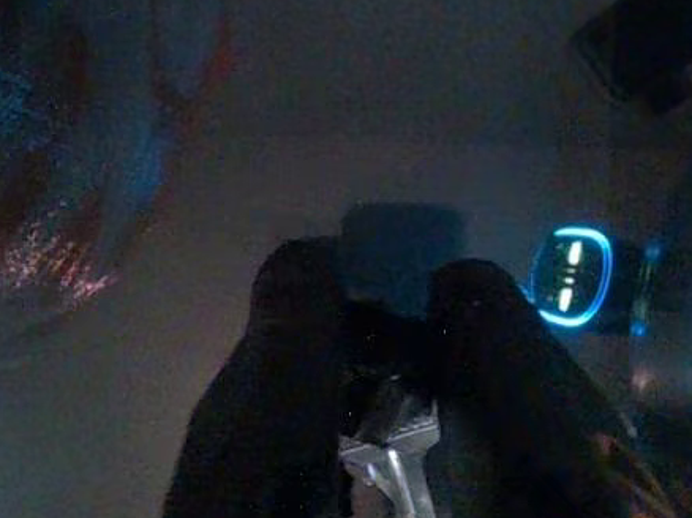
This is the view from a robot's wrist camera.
which is nearer, the spot at (229,198) or the spot at (484,321)
Reply in plain English.
Of the spot at (229,198) and the spot at (484,321), nearest the camera position is the spot at (484,321).

Where along the depth axis is the keys near (405,487), counting from the camera? Reply in plain English.
The distance between the camera and the keys near (405,487) comes out to 95 millimetres.

Distance of the spot at (291,315) from the lens? Reply in plain English.
Along the camera's viewing axis, the spot at (291,315) is 77 millimetres out.

